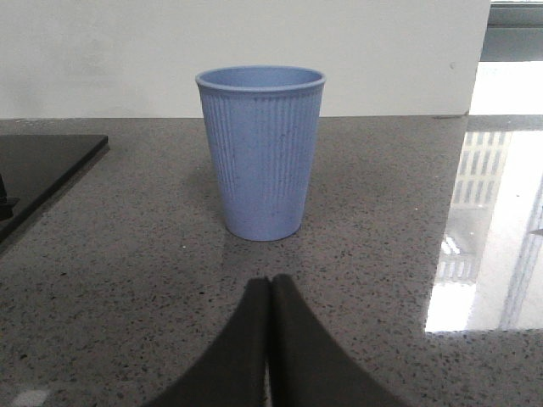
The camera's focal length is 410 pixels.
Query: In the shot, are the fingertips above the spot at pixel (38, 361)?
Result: yes
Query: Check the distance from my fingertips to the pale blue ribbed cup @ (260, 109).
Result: 5.4 inches
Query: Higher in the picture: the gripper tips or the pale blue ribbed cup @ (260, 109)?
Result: the pale blue ribbed cup @ (260, 109)
